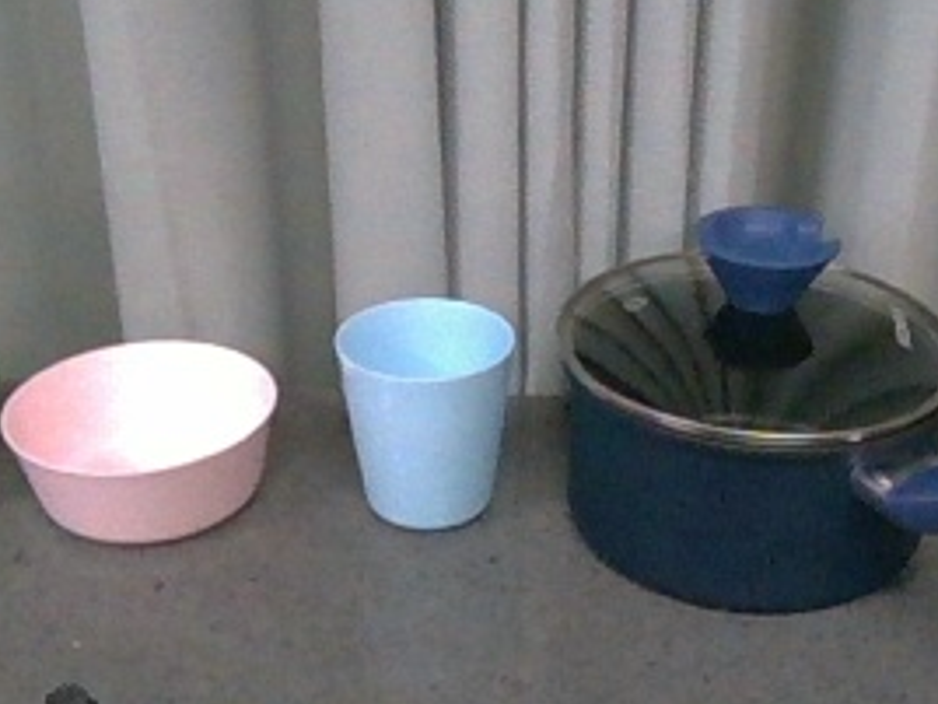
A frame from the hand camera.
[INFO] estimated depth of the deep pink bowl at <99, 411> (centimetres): 64.5
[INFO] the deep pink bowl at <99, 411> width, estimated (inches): 4.3
